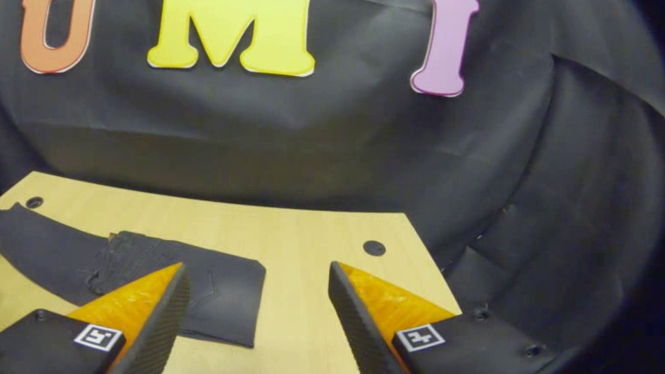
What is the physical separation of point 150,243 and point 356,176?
0.496m

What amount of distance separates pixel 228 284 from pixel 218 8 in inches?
23.19

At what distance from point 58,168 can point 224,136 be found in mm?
576

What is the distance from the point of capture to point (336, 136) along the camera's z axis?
23.82 inches

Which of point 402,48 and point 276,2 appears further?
point 402,48

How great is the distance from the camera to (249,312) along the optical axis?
396mm

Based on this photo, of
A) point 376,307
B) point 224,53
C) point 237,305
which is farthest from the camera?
point 224,53

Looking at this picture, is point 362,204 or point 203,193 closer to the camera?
point 203,193

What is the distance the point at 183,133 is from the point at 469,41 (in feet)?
2.360

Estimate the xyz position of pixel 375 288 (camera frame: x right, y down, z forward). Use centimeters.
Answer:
(2.3, 5.6, 12.8)

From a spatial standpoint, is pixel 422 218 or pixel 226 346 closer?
pixel 226 346

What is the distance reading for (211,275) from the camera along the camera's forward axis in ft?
1.359

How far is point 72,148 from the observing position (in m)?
0.496

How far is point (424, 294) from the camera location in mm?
518

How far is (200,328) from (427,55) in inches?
28.28

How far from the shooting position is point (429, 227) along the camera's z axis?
32.94 inches

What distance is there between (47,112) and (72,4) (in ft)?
1.143

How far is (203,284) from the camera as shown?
0.395 metres

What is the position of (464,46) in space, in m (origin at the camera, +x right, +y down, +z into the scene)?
(0.336, -0.347, 0.524)

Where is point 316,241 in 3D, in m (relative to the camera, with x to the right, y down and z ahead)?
(-0.032, 0.139, 0.617)

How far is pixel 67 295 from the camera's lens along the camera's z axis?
0.267 m

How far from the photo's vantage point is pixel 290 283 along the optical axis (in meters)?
0.490

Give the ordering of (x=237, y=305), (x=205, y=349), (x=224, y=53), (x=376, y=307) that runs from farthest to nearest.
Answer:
(x=224, y=53) → (x=237, y=305) → (x=205, y=349) → (x=376, y=307)
